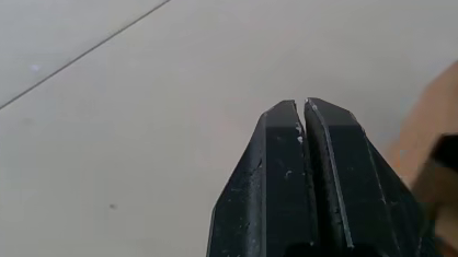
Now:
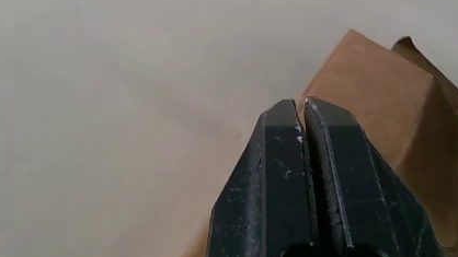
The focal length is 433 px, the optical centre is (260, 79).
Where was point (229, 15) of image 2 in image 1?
[323, 76]
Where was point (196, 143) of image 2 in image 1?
hidden
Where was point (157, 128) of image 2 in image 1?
hidden
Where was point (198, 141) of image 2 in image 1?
hidden
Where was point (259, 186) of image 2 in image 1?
on the gripper
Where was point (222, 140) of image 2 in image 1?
hidden
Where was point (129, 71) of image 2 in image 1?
hidden
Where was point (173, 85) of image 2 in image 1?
hidden
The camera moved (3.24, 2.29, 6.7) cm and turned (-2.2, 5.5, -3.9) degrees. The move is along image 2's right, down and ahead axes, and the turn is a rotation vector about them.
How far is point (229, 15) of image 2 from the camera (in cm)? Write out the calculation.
In image 1: (323, 76)
Lens distortion: small
With the camera's turn undone = (323, 76) rotated by (2.2, -5.5, 3.9) degrees = (282, 62)
Disparity in x = 282 - 229 = 53 px
Pixels from centre = 282 - 260 = 22 px
Depth = (focal length * move right - pixels from centre * move ahead) / disparity = (433 * 3.24 - 22 * 6.7) / 53 = (1402.92 - 147.4) / 53 = 1255.52 / 53 = 23.7 cm
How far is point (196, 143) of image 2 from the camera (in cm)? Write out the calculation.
In image 1: hidden, so can't triangulate
Estimated depth: about 17.2 cm
